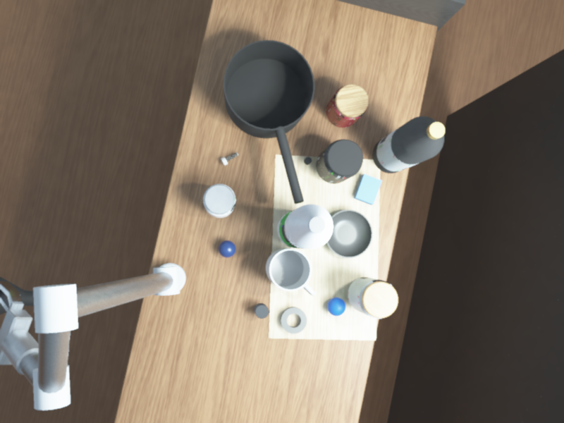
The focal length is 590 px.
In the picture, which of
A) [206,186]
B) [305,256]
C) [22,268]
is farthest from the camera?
[22,268]

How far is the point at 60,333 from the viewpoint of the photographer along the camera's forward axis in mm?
772

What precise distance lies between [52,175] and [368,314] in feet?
4.346

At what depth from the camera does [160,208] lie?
209.7 centimetres

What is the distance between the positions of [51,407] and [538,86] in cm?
137.6

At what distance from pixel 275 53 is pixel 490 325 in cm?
88.1

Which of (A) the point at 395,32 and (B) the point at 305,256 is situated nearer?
(B) the point at 305,256

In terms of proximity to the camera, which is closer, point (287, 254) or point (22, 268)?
point (287, 254)

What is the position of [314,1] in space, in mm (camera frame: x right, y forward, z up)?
(79, 1421, 508)

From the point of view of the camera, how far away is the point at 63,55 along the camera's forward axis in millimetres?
2094

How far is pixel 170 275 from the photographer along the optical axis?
1.218 metres

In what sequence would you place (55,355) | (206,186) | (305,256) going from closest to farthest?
1. (55,355)
2. (305,256)
3. (206,186)

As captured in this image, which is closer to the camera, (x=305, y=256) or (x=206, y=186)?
(x=305, y=256)

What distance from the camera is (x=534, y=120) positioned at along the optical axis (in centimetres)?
153.4

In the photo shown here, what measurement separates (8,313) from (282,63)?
0.811 meters

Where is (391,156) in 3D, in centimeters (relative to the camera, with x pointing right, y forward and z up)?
(23.8, 127.6, 11.9)

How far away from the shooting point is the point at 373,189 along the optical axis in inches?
54.35

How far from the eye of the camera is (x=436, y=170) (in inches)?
86.91

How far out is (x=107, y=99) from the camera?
210.1cm

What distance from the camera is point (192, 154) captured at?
1369mm

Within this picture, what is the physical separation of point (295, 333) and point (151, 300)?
336mm

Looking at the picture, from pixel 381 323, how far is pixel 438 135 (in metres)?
1.189

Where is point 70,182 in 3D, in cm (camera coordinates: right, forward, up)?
(-74.5, 207.1, 10.3)
